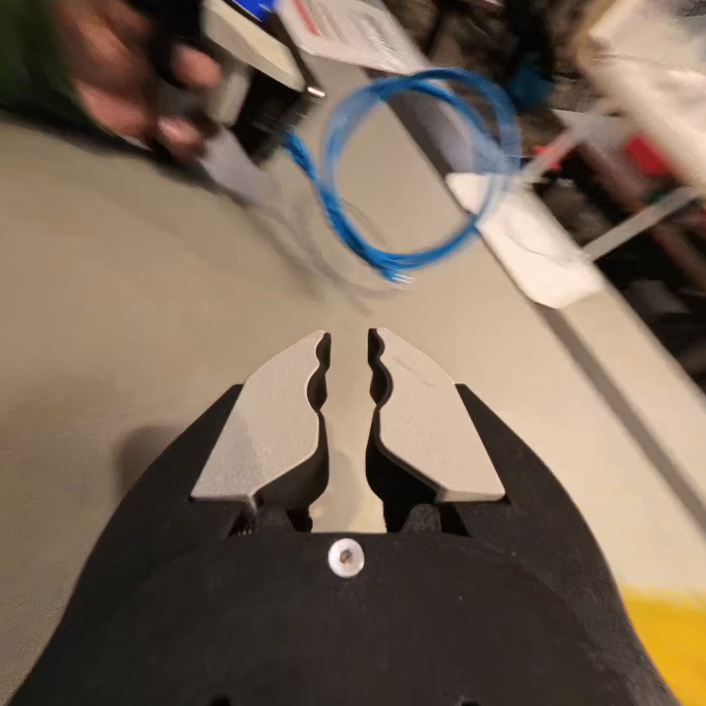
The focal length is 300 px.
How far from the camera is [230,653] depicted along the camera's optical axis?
0.040 metres

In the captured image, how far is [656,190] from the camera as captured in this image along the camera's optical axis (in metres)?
1.142

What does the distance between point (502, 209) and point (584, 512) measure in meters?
0.392

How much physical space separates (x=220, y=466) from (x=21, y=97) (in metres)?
0.354

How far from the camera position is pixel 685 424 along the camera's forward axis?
1.224ft

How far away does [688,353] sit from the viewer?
58.58 inches

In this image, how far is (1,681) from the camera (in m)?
0.132

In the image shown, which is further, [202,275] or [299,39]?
[299,39]

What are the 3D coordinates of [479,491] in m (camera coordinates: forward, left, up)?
(0.064, -0.027, -0.030)

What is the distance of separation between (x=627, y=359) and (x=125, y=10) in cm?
58.5

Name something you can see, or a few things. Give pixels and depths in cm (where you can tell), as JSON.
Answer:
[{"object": "blurred switch", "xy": [263, 122], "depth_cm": 21.2}, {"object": "blue cord", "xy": [420, 244]}]

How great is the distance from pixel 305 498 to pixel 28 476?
7.48 inches

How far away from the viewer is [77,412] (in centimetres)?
18.0

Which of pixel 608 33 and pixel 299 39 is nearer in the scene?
pixel 608 33

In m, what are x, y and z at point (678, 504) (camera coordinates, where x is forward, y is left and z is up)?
(0.310, -0.341, -0.159)

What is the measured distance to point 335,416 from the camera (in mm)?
231

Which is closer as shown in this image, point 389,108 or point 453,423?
point 453,423

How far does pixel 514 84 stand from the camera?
303.1 centimetres
